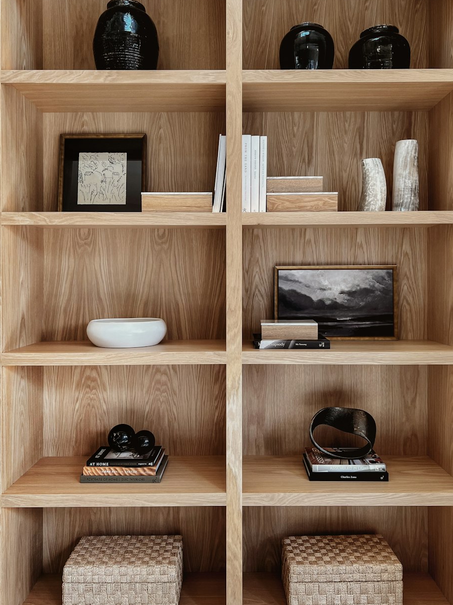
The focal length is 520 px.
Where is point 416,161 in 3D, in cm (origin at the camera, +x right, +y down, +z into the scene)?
(64, -47, 172)

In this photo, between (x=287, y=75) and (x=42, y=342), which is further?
(x=42, y=342)

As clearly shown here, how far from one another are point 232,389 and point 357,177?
0.92 metres

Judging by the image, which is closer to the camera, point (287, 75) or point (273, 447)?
point (287, 75)

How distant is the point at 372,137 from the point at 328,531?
1464 millimetres

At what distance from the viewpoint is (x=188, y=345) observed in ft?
5.81

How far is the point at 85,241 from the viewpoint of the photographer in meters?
1.92

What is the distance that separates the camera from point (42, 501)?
158 cm

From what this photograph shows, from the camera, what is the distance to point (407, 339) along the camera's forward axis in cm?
192

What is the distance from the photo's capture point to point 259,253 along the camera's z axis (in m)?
1.91

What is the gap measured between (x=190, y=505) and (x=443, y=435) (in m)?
0.89

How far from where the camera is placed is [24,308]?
5.81ft

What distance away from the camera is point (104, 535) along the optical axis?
192 centimetres

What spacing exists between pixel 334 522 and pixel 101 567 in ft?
2.76

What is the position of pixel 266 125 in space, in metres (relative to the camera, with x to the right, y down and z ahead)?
(0.15, -0.65, 1.90)

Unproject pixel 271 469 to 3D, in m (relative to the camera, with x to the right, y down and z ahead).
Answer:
(0.16, 0.57, 1.78)

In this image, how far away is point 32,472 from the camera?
5.83 ft

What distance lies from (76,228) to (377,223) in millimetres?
1067

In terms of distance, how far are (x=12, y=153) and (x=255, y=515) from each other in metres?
1.51

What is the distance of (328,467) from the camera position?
1.68 meters

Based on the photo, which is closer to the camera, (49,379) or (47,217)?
(47,217)
